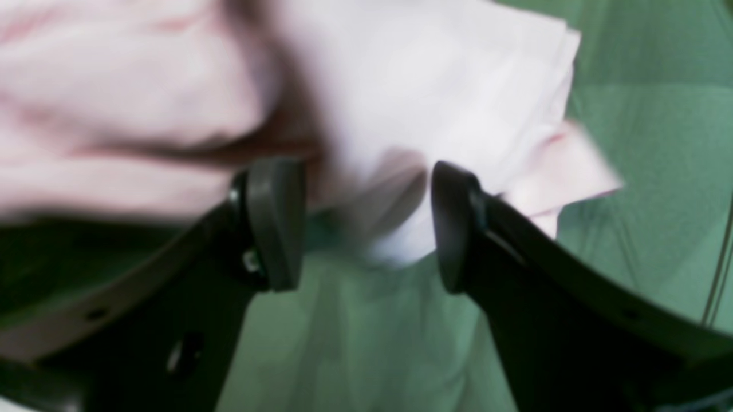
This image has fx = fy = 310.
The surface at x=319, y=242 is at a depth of 18 centimeters.
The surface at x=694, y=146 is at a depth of 20 centimeters.
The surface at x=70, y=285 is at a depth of 15 centimeters.
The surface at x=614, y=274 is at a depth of 19 centimeters.
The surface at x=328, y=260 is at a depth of 18 centimeters.
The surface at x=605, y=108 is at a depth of 20 centimeters.
